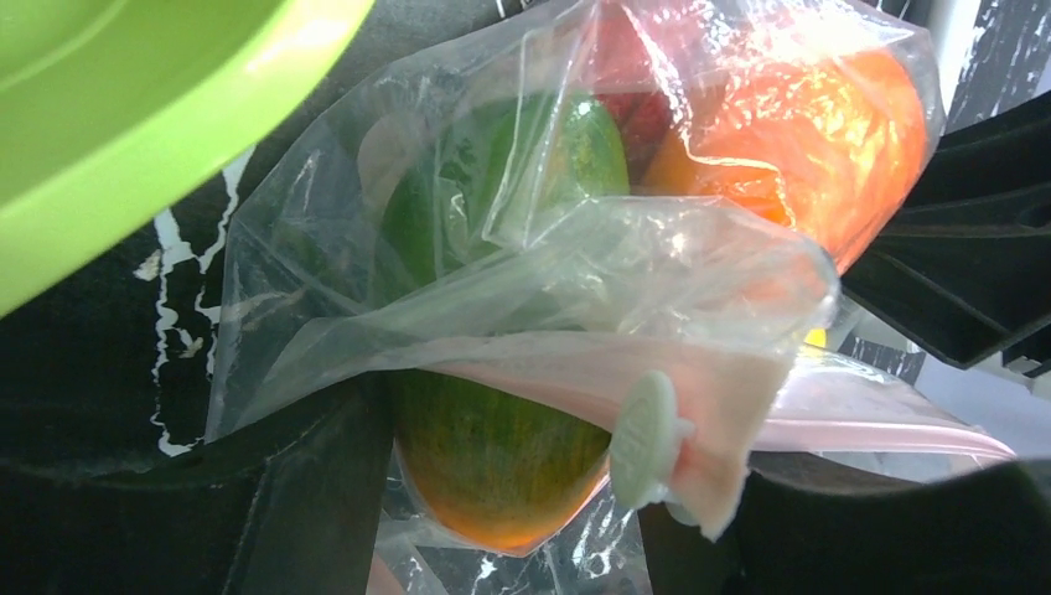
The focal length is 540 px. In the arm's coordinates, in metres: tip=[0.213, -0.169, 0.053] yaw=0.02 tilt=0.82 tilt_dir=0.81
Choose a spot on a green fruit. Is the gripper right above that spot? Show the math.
Green fruit: at (501, 455)
Spot straight below the gripper: (431, 321)
Error right in the image ≈ -0.023 m, after correcting for the viewing angle (in raw pixels, the point is right of the landing spot)
Error up in the image ≈ -0.004 m
Image right, in the arm's axes = (cos(yaw), sin(yaw)) = (cos(0.02), sin(0.02)) = (1.000, 0.020)
Image up, in the arm's axes = (-sin(yaw), cos(yaw)) = (-0.020, 1.000)
Move = error right × image right + error up × image up = -0.023 × (1.000, 0.020) + (-0.004) × (-0.020, 1.000) = (-0.023, -0.004) m
New position = tip + move = (0.213, -0.169) + (-0.023, -0.004) = (0.190, -0.173) m
Length of the move = √((-0.023)² + (-0.004)²) = 0.023 m
Lined up (within 0.02 m)? 0.023 ≥ 0.02, so no
